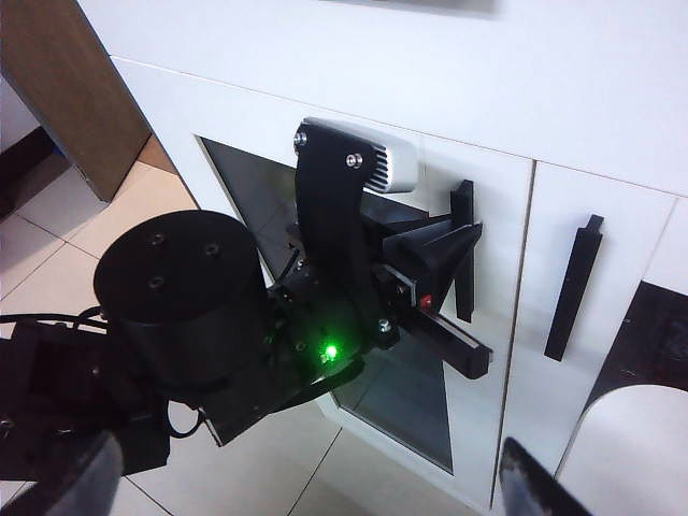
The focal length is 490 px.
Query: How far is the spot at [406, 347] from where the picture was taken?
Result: Approximately 60.7 cm.
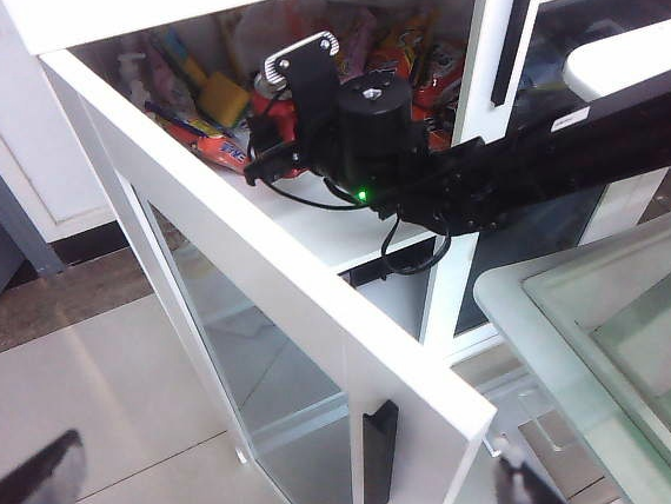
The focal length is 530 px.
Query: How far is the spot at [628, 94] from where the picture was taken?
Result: Approximately 33.6 cm.
